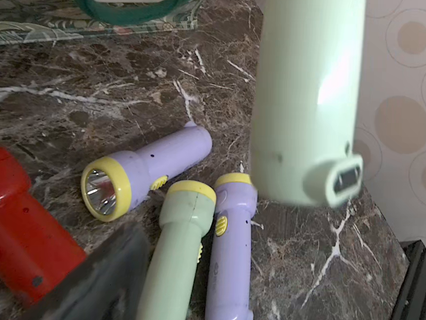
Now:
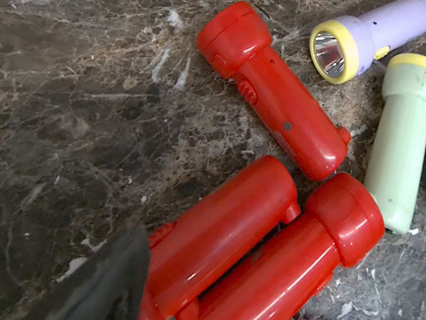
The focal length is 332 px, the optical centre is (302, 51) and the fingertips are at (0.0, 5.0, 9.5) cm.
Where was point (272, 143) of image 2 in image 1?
[16, 307]
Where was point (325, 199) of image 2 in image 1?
out of view
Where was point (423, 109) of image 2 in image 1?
[194, 233]
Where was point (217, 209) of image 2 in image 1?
out of view
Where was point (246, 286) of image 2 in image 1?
out of view
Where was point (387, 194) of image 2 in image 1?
out of view
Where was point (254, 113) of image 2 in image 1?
out of view
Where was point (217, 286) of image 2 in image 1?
out of view
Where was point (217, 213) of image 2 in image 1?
out of view
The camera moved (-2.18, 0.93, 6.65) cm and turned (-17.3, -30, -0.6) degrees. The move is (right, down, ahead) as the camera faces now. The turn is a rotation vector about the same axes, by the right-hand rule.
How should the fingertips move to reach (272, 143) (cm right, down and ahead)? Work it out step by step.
In image 1: (16, 307)
Lens distortion: small, but non-square pixels can throw off triangulation
Estimated depth: about 23.6 cm
Right of the camera: about -2.1 cm
Down from the camera: about 6.1 cm
From the fingertips = (right, down, depth) - fingertips = (-2.1, 6.1, 23.6) - (0.0, 5.0, 9.5) = (-2.1, 1.1, 14.1) cm
Between the fingers? no
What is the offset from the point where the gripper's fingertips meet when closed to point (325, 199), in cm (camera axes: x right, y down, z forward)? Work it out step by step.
In image 1: out of view, so can't triangulate
Estimated depth: about 20.2 cm
Right of the camera: about 1.4 cm
Down from the camera: about 8.4 cm
From the fingertips = (right, down, depth) - fingertips = (1.4, 8.4, 20.2) - (0.0, 5.0, 9.5) = (1.4, 3.4, 10.7) cm
Between the fingers? no
